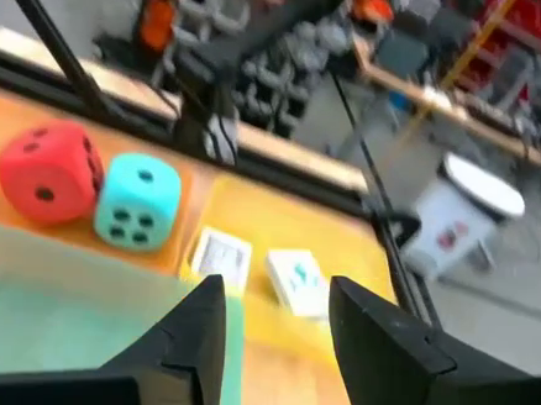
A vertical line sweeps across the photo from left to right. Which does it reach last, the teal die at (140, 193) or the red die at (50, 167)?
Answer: The teal die.
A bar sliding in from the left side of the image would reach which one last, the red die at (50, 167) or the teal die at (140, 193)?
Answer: The teal die.
